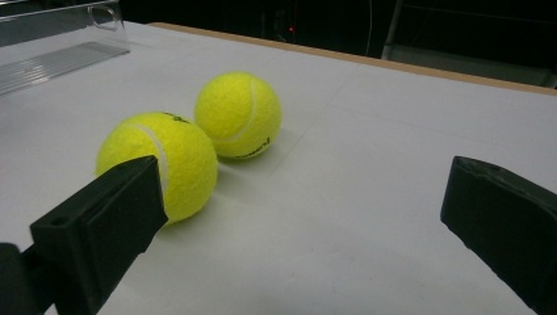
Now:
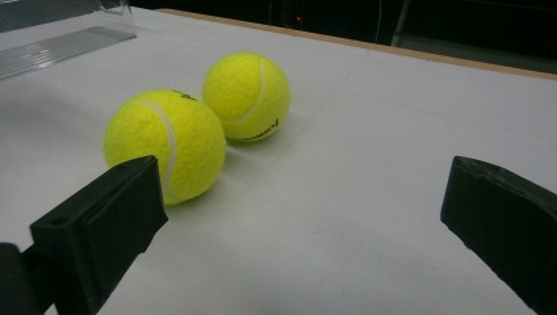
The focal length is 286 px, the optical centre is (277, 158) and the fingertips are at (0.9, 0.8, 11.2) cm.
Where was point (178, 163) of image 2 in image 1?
[171, 186]
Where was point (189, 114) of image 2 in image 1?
[181, 138]
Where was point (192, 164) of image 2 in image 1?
[184, 187]
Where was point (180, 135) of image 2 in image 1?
[172, 159]
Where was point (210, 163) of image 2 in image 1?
[202, 184]
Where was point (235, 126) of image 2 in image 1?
[227, 145]
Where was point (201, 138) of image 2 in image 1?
[193, 160]
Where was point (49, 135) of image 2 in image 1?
[43, 154]
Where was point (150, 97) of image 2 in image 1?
[142, 121]
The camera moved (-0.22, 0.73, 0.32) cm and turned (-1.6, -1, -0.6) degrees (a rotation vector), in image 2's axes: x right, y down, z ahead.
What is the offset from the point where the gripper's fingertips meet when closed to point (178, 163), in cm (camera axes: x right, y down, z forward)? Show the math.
Match in image 1: (171, 186)
Lens distortion: small
Corrected for the turn = (171, 186) rotated by (1.6, 1, 0.6) degrees = (177, 177)
Parallax in y = 177 - 163 = 14 px
Pixels from centre = 177 - 158 = 19 px
Depth = (focal length * move down - pixels from centre * move ahead) / parallax = (286 * 0.73 - 19 * 0.32) / 14 = (208.78 - 6.08) / 14 = 202.7 / 14 = 14.5 cm
Right of the camera = (x - centre x) * depth / focal length = (178 - 277) * 14.5 / 286 = -5.0 cm
Down from the camera = (y - centre y) * depth / focal length = (163 - 158) * 14.5 / 286 = 0.3 cm
From the fingertips = (right, down, depth) - fingertips = (-5.0, 0.3, 14.5) - (0.9, 0.8, 11.2) = (-5.9, -0.5, 3.3) cm
Between the fingers? no
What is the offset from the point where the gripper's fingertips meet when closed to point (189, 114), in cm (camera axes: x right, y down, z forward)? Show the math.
Match in image 1: (181, 138)
Lens distortion: small
Corrected for the turn = (181, 138) rotated by (1.6, 1, 0.6) degrees = (187, 129)
Parallax in y = 129 - 114 = 15 px
Pixels from centre = 129 - 158 = -29 px
Depth = (focal length * move down - pixels from centre * move ahead) / parallax = (286 * 0.73 - (-29) * 0.32) / 15 = (208.78 - (-9.28)) / 15 = 218.06 / 15 = 14.5 cm
Right of the camera = (x - centre x) * depth / focal length = (189 - 277) * 14.5 / 286 = -4.5 cm
Down from the camera = (y - centre y) * depth / focal length = (114 - 158) * 14.5 / 286 = -2.2 cm
From the fingertips = (right, down, depth) - fingertips = (-4.5, -2.2, 14.5) - (0.9, 0.8, 11.2) = (-5.4, -3.0, 3.3) cm
Between the fingers? no
